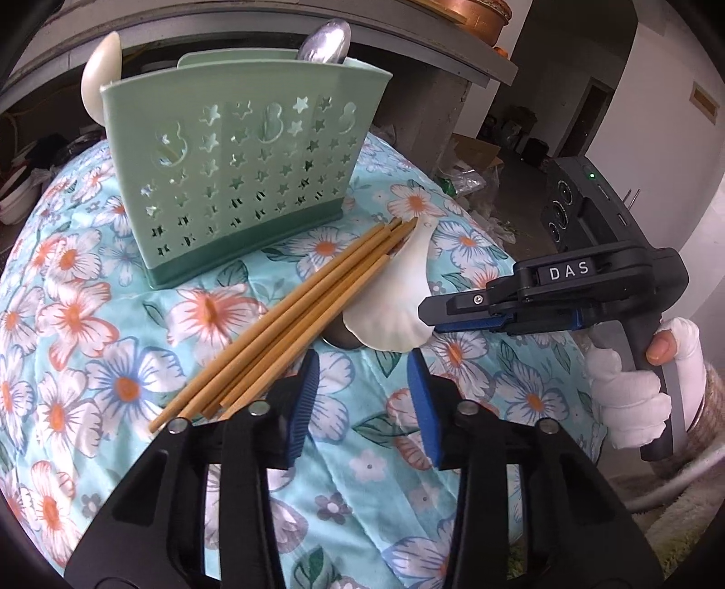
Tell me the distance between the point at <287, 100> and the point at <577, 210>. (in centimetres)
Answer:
19.6
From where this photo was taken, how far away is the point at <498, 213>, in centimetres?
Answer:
167.8
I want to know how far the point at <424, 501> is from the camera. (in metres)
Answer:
0.112
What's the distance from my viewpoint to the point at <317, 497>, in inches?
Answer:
4.2
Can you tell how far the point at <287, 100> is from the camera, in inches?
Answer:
5.1
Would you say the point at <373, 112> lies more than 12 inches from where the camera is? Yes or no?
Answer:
no
